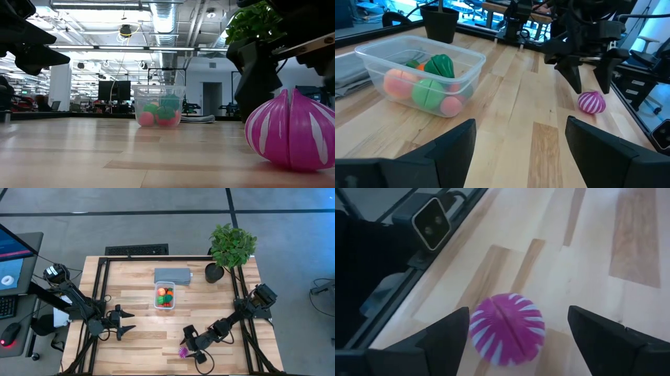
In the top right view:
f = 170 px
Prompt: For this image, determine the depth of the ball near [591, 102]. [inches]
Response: 14.0 in

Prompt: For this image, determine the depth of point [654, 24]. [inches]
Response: 102.8 in

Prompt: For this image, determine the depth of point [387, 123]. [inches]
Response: 9.9 in

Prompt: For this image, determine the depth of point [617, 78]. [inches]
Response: 26.8 in

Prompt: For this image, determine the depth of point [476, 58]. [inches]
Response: 12.4 in

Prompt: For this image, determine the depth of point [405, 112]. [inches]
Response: 10.9 in

